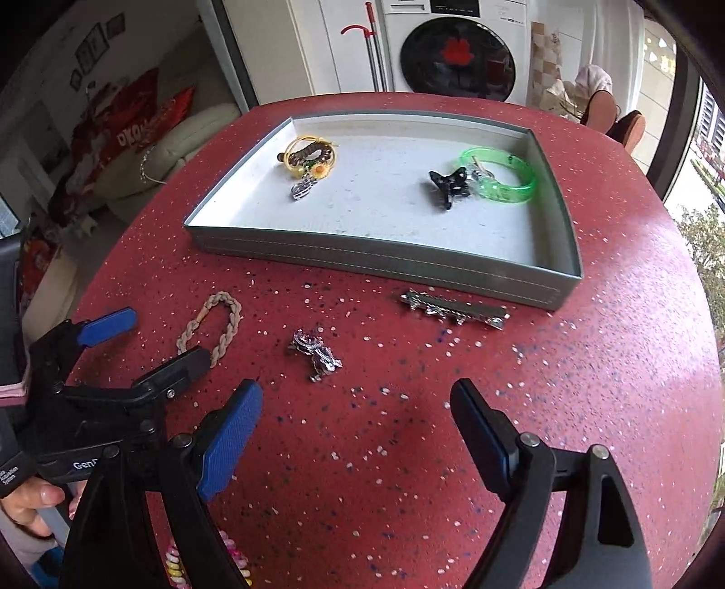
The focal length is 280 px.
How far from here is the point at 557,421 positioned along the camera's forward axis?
0.374 feet

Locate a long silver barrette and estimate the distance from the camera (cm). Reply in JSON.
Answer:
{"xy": [452, 309], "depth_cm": 15.2}

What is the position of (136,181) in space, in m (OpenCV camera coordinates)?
(-0.962, -0.561, 0.849)

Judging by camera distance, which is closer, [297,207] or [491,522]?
[491,522]

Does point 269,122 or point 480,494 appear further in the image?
point 269,122

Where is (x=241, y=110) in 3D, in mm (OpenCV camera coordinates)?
(-513, -896, 947)

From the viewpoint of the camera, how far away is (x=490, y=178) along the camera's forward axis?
19.4 cm

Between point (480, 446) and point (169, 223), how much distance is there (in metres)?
0.369

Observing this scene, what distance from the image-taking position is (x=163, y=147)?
2.373 ft

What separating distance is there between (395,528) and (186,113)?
1.678 meters

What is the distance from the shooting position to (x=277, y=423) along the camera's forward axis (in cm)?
14.2

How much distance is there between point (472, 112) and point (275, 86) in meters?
0.933

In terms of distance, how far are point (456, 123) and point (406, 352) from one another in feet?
0.832

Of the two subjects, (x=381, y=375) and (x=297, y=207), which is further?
(x=297, y=207)

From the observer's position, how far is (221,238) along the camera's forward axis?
193mm

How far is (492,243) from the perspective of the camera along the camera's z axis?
0.575ft

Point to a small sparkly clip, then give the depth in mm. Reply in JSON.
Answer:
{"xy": [315, 355], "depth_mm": 148}

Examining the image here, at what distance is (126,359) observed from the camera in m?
0.184

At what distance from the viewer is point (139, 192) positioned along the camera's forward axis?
0.911m
